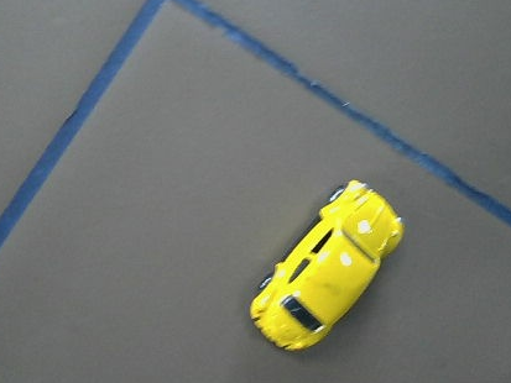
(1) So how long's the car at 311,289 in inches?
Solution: 4.2
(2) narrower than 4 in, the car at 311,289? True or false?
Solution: True
